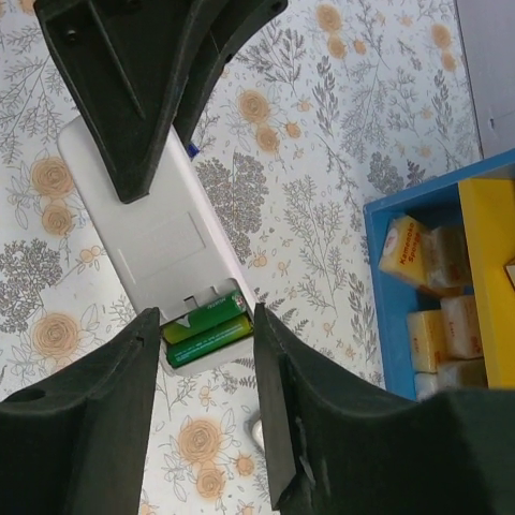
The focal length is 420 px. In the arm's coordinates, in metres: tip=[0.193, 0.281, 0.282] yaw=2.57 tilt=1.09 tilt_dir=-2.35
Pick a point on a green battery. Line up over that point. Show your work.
Green battery: at (237, 327)
Spot straight below the gripper: (172, 320)
Error right in the picture ≈ 0.026 m
Error up in the picture ≈ -0.003 m
Picture right, in the arm's axes = (cos(yaw), sin(yaw)) = (cos(2.57), sin(2.57)) = (-0.841, 0.541)
Picture up, in the arm's axes = (-sin(yaw), cos(yaw)) = (-0.541, -0.841)
Move = error right * picture right + error up * picture up = 0.026 * (-0.841, 0.541) + (-0.003) * (-0.541, -0.841) = (-0.020, 0.017) m
Target = tip + move = (0.193, 0.281) + (-0.020, 0.017) = (0.173, 0.298) m
Length of the move = sqrt((-0.020)^2 + 0.017^2) = 0.026 m
Lined up before the move (within 0.02 m)? 0.026 >= 0.02, so no
